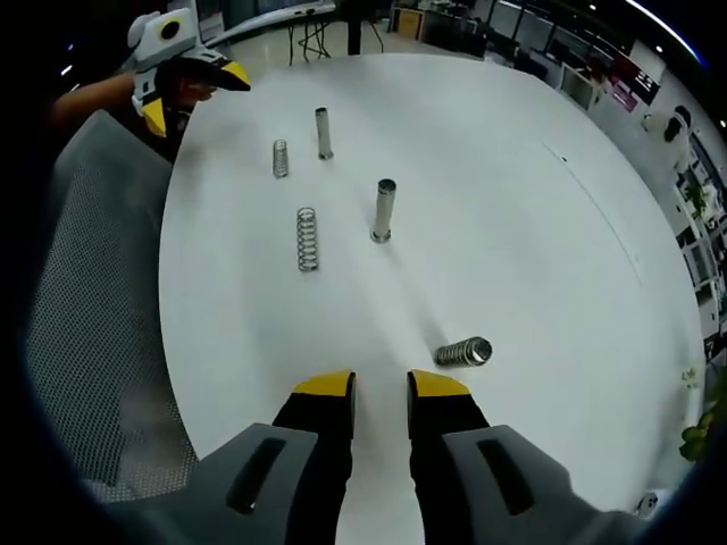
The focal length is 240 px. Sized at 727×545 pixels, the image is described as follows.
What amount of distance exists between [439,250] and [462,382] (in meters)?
0.105

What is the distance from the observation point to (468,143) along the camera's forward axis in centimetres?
26.6

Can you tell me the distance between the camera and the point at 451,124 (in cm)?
28.5

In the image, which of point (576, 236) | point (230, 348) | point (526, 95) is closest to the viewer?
point (230, 348)

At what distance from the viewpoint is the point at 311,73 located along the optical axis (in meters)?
0.364

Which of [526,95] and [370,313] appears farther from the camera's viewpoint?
[526,95]

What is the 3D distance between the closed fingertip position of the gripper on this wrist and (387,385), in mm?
26

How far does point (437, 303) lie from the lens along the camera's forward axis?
17.2cm

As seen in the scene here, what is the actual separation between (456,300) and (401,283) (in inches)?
1.72

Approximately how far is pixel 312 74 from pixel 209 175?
1.061 feet

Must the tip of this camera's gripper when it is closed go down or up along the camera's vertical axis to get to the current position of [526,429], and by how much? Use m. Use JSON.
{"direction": "down", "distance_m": 0.064}

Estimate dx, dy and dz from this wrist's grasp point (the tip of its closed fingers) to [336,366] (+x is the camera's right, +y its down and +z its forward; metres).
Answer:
(-0.028, 0.002, 0.024)

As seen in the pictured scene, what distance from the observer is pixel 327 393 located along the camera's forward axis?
89 millimetres

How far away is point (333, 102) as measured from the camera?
295mm

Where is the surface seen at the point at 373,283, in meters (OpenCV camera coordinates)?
(0.000, 0.010, 0.177)

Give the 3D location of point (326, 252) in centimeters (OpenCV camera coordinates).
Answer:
(-3.6, -1.3, 18.6)

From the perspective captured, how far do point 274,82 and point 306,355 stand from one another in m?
0.502

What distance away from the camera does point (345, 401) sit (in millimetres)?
86

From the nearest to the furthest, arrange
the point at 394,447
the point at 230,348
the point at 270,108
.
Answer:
the point at 394,447 < the point at 230,348 < the point at 270,108

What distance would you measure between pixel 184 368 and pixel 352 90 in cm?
43.5

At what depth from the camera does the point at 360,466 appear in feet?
0.393

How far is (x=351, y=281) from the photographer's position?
0.176 m

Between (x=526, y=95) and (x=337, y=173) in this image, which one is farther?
(x=526, y=95)

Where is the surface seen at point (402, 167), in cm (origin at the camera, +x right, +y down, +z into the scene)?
(3.1, -10.6, 23.3)

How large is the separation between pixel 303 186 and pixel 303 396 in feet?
0.617

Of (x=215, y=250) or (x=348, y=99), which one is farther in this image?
(x=348, y=99)

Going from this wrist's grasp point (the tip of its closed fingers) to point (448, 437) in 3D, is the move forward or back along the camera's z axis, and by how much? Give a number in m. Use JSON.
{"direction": "back", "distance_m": 0.068}
